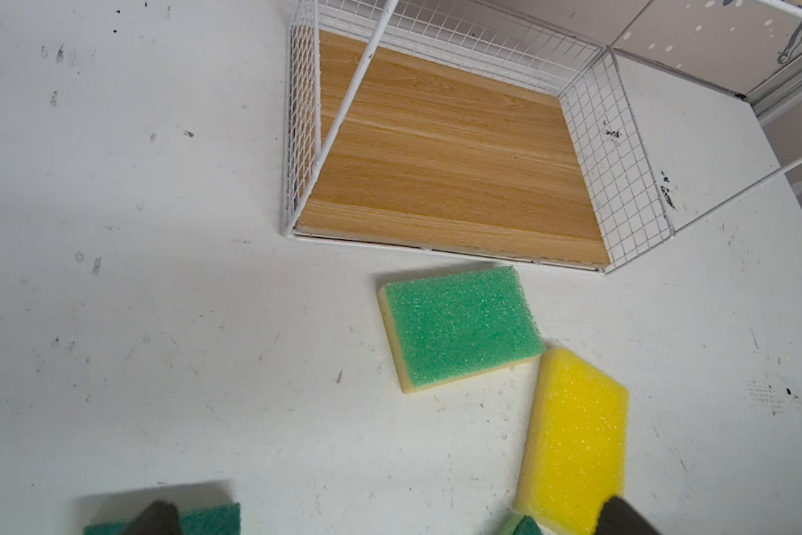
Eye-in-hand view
> Where, right or left, would the yellow sponge at pixel (575, 443) be in a top-bottom flipped copy of the picture?
a) right
b) left
a
> Poking the yellow sponge at pixel (575, 443) so it moves away from the image's vertical centre line: right or left side?
a) right
b) left
b
